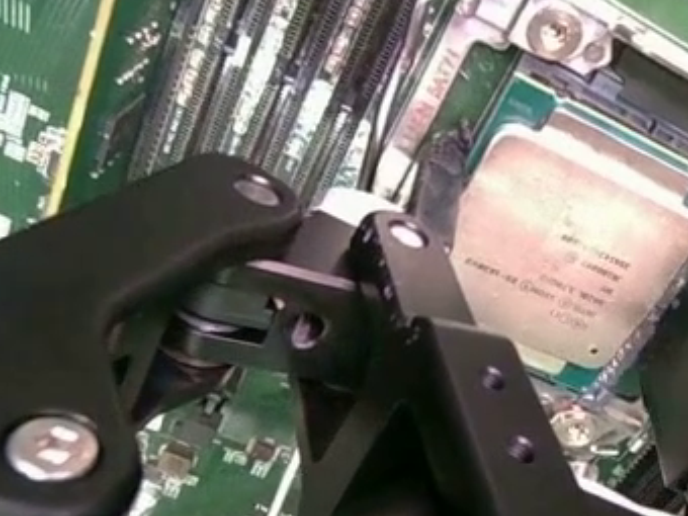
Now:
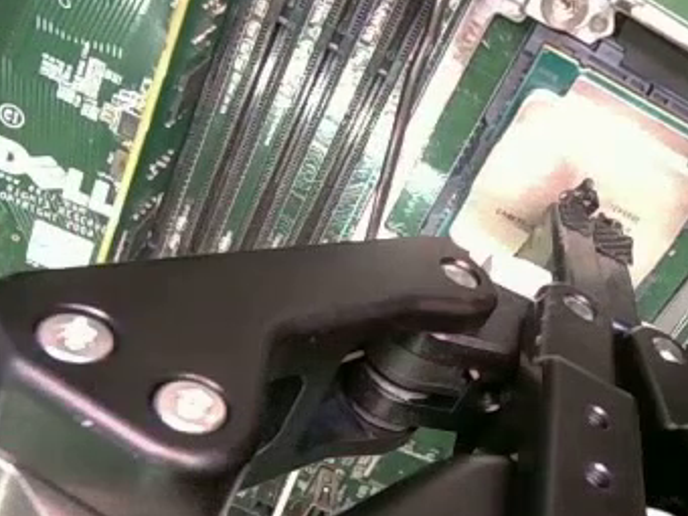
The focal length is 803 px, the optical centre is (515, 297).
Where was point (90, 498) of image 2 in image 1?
moved
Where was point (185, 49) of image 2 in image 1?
[107, 90]
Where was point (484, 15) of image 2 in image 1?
[462, 43]
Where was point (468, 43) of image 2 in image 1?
[444, 74]
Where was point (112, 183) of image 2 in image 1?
hidden
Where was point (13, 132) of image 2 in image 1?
out of view
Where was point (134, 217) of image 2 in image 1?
hidden
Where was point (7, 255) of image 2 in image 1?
out of view
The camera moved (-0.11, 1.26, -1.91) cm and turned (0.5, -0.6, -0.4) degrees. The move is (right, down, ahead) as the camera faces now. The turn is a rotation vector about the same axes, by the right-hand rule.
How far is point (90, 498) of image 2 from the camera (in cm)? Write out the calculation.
Match in image 1: it moved, so can't triangulate
Depth by eye: about 6.5 cm
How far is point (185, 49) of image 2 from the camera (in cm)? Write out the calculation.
Match in image 1: (107, 90)
Lens distortion: small
With the camera's turn undone = (107, 90) rotated by (-0.5, 0.6, 0.4) degrees = (120, 96)
Parallax in x = 120 - 185 = -65 px
Pixels from centre = 120 - 515 = -395 px
Depth = (focal length * move right - pixels from centre * move ahead) / parallax = (803 * (-0.11) - (-395) * (-1.91)) / (-65) = (-88.33 - 754.45) / (-65) = -842.78 / (-65) = 13.0 cm
